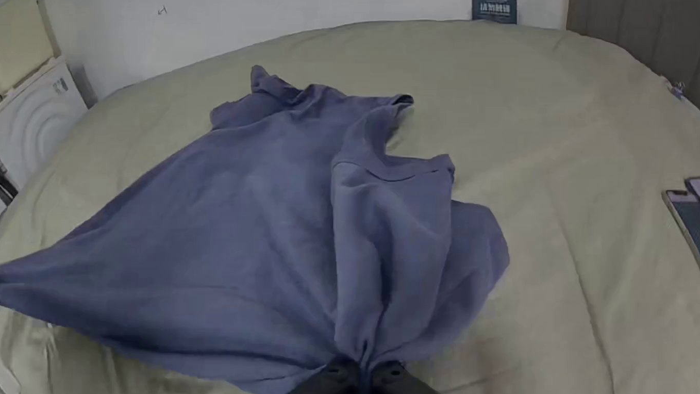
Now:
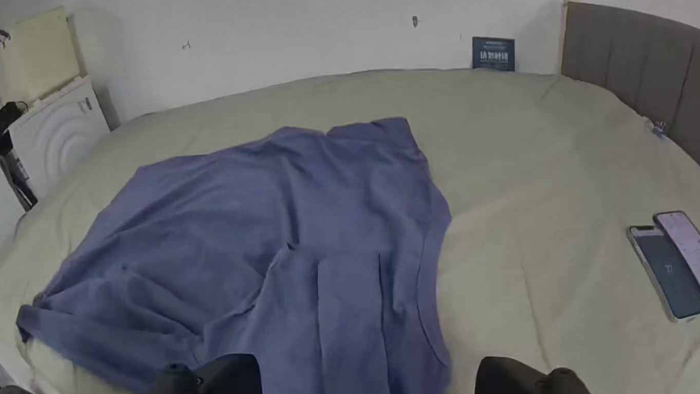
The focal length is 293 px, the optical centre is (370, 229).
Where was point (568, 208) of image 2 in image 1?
[602, 167]
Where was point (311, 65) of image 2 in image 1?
[296, 21]
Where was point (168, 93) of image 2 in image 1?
[145, 63]
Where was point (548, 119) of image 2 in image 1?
[564, 72]
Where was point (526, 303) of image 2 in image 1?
[575, 279]
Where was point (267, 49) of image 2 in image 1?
[248, 7]
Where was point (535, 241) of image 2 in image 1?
[574, 203]
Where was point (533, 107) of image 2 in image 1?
[545, 59]
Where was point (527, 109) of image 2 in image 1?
[539, 61]
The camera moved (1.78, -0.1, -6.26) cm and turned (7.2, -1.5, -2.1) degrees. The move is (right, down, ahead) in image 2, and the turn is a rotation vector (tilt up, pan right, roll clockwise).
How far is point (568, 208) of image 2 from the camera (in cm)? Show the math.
In image 1: (602, 167)
Lens distortion: too large to triangulate
Depth by eye ≈ 32.0 cm
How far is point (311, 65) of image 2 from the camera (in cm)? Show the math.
In image 1: (296, 21)
Lens distortion: too large to triangulate
Depth by eye ≈ 102.3 cm
